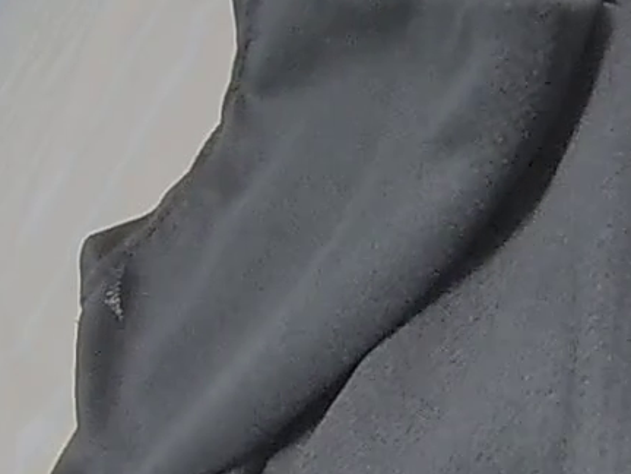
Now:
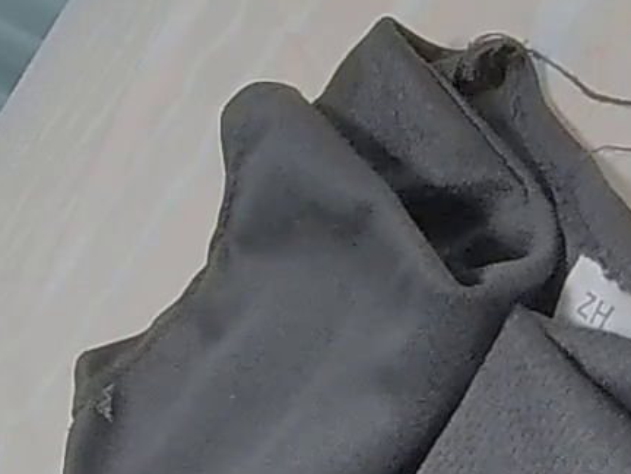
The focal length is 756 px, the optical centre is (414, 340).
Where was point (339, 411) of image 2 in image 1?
[406, 195]
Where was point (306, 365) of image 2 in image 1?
[351, 179]
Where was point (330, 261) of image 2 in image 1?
[368, 69]
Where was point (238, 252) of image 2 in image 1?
[257, 99]
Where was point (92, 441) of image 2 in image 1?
[104, 330]
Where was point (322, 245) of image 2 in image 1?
[356, 55]
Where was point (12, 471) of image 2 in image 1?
[6, 411]
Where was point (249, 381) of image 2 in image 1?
[283, 218]
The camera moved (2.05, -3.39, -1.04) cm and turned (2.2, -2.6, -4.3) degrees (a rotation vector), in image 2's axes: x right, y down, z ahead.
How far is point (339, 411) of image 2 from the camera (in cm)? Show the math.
In image 1: (406, 195)
Lens distortion: small
Without the rotation = (406, 195) rotated by (-2.2, 2.6, 4.3) degrees = (450, 226)
Disparity in y = 226 - 411 = -185 px
Pixels from centre = 226 - 340 = -114 px
Depth = (focal length * move down - pixels from centre * move ahead) / disparity = (756 * (-3.39) - (-114) * (-1.04)) / (-185) = (-2562.84 - 118.56) / (-185) = -2681.4 / (-185) = 14.5 cm
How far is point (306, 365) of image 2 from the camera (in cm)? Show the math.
In image 1: (351, 179)
Lens distortion: small
Without the rotation = (351, 179) rotated by (-2.2, 2.6, 4.3) degrees = (397, 207)
Disparity in y = 207 - 365 = -158 px
Pixels from centre = 207 - 340 = -133 px
Depth = (focal length * move down - pixels from centre * move ahead) / disparity = (756 * (-3.39) - (-133) * (-1.04)) / (-158) = (-2562.84 - 138.32) / (-158) = -2701.16 / (-158) = 17.1 cm
